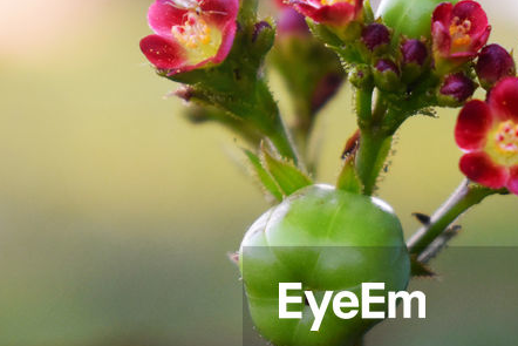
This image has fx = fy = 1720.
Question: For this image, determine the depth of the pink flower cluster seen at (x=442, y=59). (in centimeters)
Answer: About 11.5 cm.

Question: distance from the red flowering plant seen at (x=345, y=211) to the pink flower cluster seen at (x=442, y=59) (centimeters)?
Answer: It comes to 1.4 cm.

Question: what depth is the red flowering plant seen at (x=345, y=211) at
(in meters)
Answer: Looks like 0.107 m.

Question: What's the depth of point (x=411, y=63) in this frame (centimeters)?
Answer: Around 11.5 cm.

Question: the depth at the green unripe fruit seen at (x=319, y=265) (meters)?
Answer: Close to 0.106 m.

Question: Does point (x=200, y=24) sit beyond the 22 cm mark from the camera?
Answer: no

